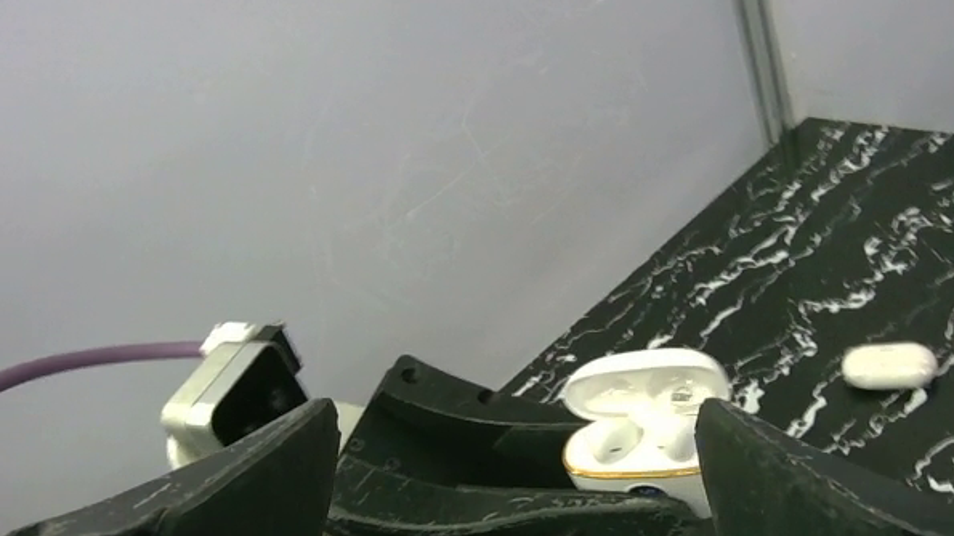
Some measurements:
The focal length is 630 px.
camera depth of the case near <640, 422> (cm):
19.5
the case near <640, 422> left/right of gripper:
right
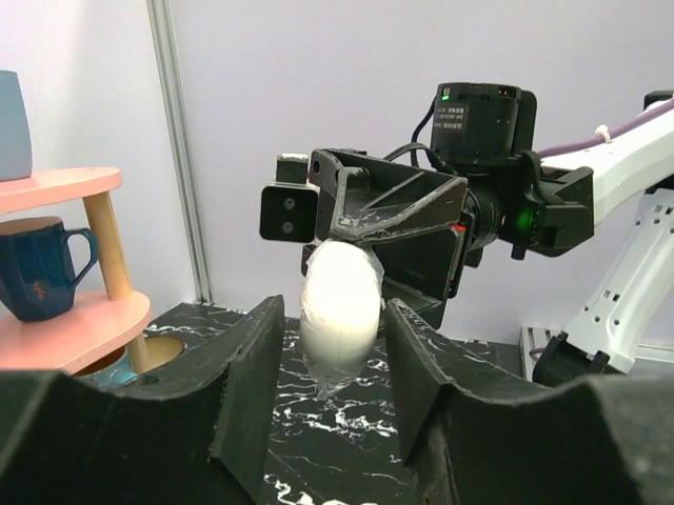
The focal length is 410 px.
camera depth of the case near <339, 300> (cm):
12.2
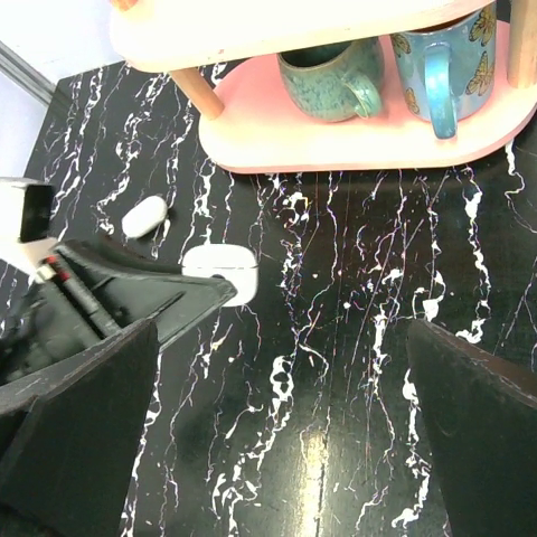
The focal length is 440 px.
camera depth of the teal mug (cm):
41.7
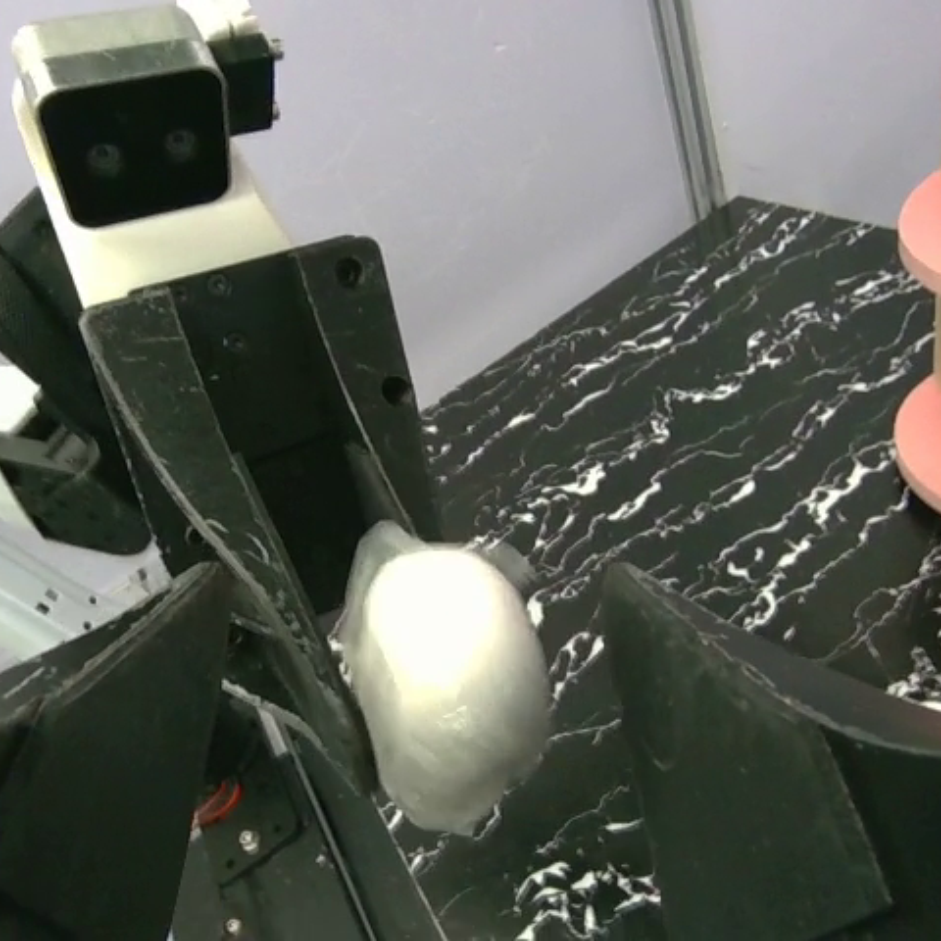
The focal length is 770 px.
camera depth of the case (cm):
10.9
